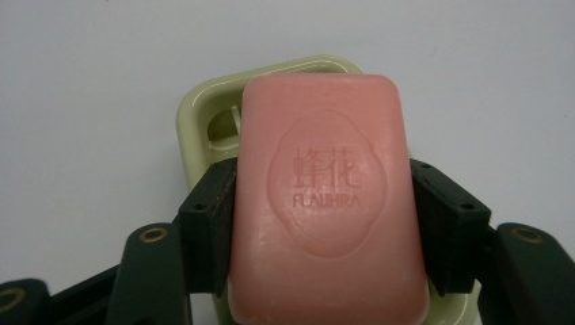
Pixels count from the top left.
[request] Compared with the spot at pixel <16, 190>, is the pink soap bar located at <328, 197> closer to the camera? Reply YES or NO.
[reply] YES
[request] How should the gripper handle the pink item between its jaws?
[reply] Grip it evenly by its sides, firmly enough that it doesn't slip but gently enough not to dent it.
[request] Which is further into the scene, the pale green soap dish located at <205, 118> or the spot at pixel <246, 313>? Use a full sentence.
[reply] Of the pale green soap dish located at <205, 118> and the spot at pixel <246, 313>, the one sitting further away is the pale green soap dish located at <205, 118>.
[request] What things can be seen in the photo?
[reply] A pink soap bar, a pale green soap dish and dark gripper jaws are in view on a light surface.
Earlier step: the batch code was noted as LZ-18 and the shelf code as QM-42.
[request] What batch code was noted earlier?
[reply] LZ-18
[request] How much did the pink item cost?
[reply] Can't tell from the photo.
